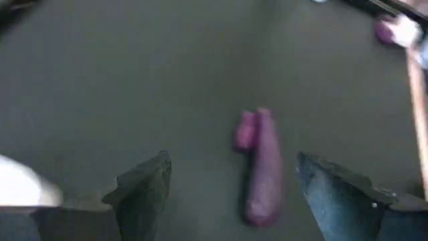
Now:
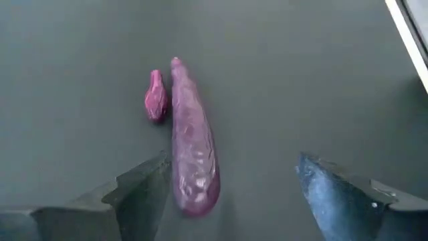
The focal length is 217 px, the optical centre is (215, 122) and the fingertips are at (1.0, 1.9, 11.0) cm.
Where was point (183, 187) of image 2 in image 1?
[254, 204]
